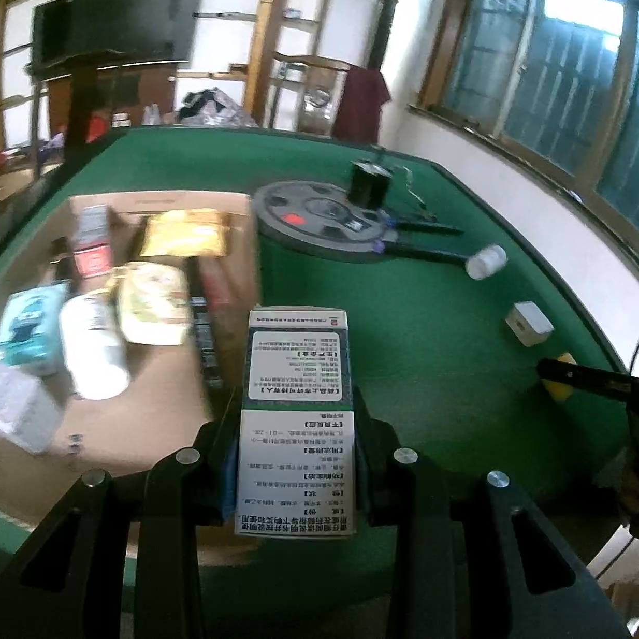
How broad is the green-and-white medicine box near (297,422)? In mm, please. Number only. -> 35
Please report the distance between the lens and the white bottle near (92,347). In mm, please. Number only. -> 148
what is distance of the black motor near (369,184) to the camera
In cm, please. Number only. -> 39.0
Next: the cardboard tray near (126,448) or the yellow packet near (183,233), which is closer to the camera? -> cardboard tray
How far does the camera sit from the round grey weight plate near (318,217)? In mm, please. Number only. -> 367
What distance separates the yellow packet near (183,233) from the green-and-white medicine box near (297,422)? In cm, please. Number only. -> 21.2
